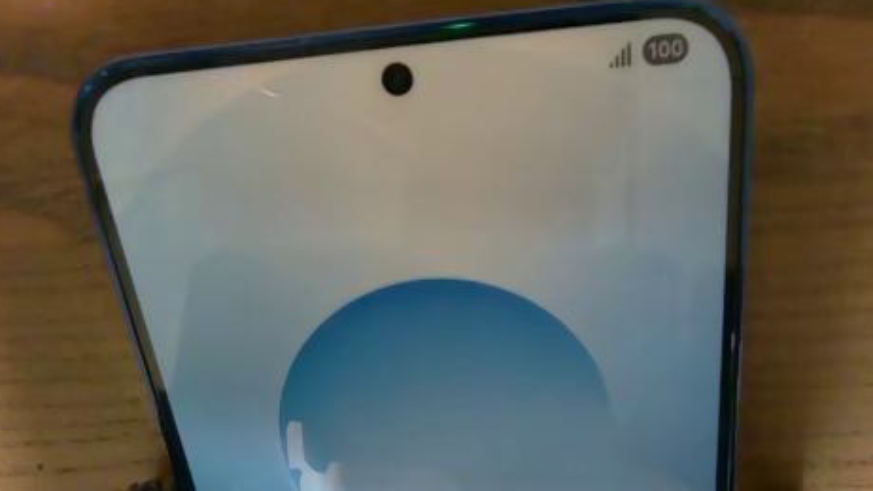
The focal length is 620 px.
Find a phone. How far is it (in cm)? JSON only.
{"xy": [418, 206], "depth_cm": 7.1}
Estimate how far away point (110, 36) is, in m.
0.073
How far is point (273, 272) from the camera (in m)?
0.074
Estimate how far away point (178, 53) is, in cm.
6.8
